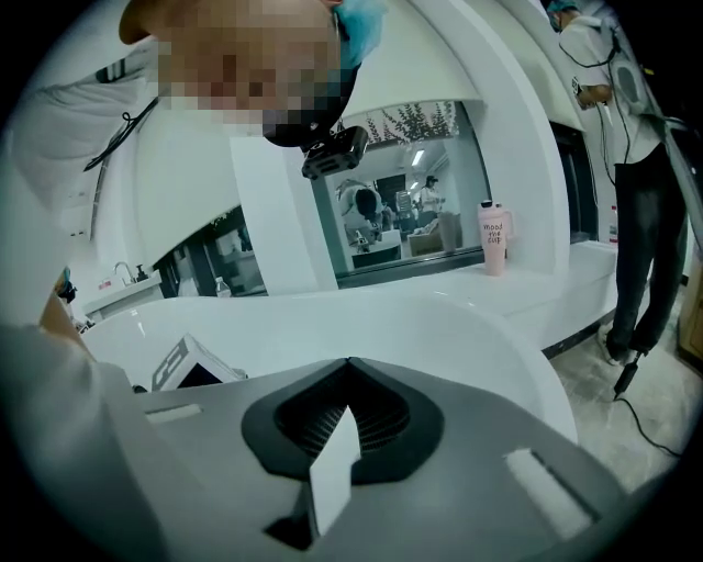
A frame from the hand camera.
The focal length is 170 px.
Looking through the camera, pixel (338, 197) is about 0.869 m away.
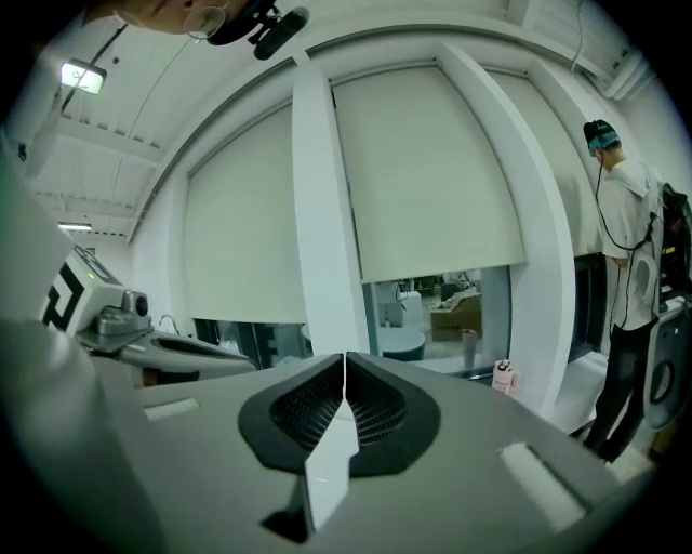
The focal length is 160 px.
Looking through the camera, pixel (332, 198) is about 0.620 m away.
